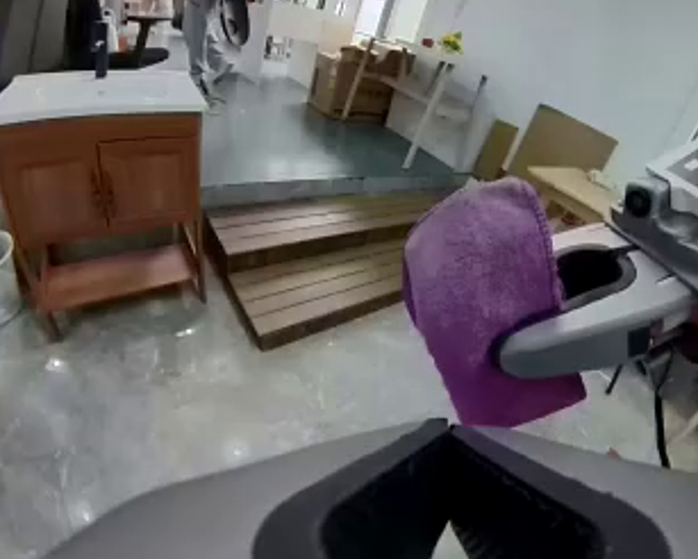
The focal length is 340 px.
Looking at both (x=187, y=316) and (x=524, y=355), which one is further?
(x=187, y=316)

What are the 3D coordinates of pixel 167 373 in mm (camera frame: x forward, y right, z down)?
(1238, -672, 341)

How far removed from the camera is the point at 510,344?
0.140 m

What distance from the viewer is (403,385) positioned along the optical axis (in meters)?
1.381

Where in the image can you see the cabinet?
[98,194]

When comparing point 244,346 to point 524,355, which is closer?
point 524,355

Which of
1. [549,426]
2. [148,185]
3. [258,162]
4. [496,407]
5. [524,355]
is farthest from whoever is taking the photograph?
[258,162]

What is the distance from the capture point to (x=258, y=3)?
3027 mm

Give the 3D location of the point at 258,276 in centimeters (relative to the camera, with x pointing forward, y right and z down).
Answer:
(153.1, -39.7, -1.3)

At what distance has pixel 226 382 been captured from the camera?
4.157 feet

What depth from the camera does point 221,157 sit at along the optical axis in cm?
182.8

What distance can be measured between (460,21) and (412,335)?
2641mm

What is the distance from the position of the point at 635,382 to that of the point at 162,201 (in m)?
2.444

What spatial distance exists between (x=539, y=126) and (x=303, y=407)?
2.327m

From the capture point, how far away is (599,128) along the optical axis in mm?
1705

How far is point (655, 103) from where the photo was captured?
1355 mm

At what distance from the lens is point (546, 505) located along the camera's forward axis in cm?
6.0

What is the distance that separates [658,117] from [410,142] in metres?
2.023
